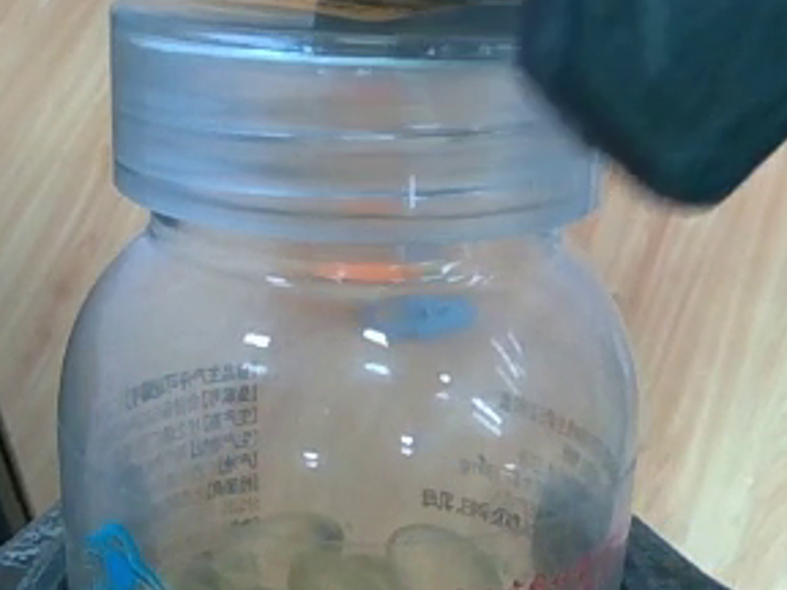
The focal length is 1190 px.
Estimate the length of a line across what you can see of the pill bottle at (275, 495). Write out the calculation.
True size ≈ 4.7 cm
Edges: (64, 495), (627, 495)
Apparent size = 627 − 64 = 563 px
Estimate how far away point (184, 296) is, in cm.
8.9
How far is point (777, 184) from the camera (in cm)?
43.0
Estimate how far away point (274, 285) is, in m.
0.09
